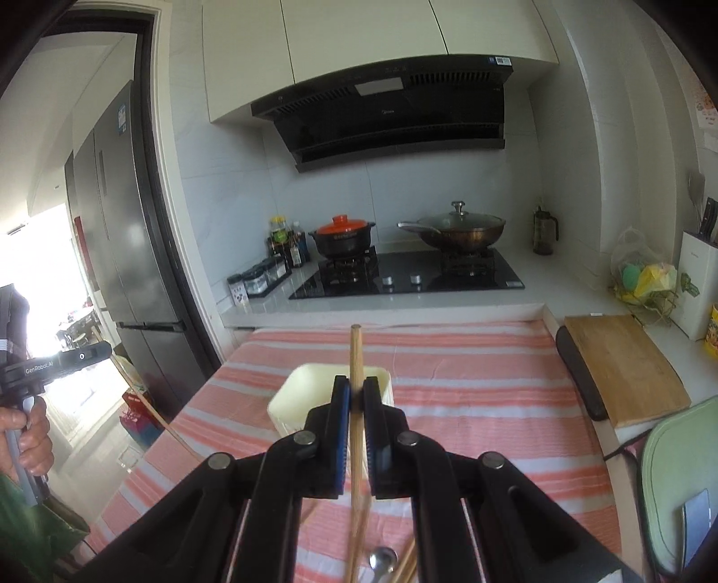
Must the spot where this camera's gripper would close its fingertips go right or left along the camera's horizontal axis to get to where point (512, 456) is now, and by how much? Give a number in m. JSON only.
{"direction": "right", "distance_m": 0.242}

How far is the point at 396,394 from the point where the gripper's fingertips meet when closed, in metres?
0.415

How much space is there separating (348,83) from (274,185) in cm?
70.3

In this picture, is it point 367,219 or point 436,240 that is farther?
point 367,219

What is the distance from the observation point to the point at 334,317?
781 millimetres

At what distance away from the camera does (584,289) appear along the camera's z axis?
0.613 metres

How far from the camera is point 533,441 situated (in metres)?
0.339

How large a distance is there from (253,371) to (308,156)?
0.905 meters

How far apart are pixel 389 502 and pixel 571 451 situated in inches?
11.78

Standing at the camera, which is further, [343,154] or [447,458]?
[343,154]

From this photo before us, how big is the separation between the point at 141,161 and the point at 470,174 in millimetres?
1267

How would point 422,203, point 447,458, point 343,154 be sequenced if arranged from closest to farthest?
point 447,458
point 343,154
point 422,203

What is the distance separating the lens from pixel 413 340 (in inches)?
26.40

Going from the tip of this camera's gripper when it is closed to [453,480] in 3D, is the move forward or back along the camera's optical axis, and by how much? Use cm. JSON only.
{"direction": "back", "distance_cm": 7.6}

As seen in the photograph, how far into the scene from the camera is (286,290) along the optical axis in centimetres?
100.9

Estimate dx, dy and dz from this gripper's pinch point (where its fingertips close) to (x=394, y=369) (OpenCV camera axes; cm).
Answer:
(8.6, 9.3, 45.9)

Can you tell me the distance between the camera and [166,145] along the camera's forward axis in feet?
1.982

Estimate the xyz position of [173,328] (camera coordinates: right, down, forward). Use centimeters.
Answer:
(-74.1, 7.4, 95.4)

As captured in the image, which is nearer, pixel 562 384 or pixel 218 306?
pixel 562 384

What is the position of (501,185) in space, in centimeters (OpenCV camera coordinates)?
(62.9, -53.1, 97.2)

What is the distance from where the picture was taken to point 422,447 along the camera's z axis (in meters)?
0.068

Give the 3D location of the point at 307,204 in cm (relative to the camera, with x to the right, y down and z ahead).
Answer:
(-22.4, -50.7, 124.1)

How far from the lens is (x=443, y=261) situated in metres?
0.892

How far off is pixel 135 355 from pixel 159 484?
1.294 metres

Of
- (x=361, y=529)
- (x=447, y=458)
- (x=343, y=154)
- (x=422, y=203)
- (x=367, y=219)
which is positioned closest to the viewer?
(x=447, y=458)

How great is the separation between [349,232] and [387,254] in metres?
0.300

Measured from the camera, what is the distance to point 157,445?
442 millimetres
